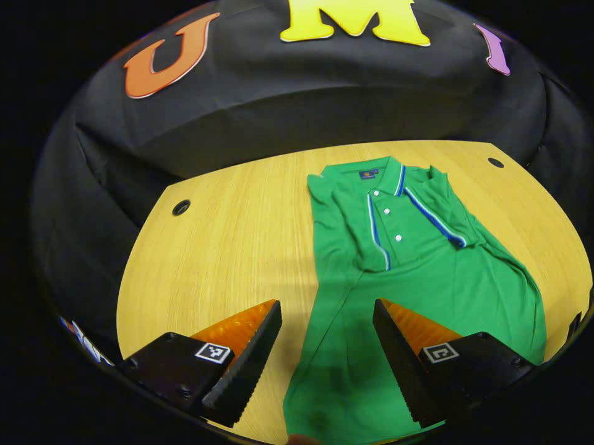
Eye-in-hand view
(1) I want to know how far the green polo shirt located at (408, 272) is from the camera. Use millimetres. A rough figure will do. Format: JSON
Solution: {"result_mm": 200}
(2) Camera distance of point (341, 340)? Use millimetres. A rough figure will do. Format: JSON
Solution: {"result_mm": 168}
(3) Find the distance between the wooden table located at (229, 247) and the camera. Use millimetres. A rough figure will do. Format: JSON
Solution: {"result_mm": 303}
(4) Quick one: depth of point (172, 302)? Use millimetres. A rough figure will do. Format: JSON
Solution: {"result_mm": 246}
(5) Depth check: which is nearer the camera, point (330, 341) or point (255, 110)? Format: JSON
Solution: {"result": "point (330, 341)"}
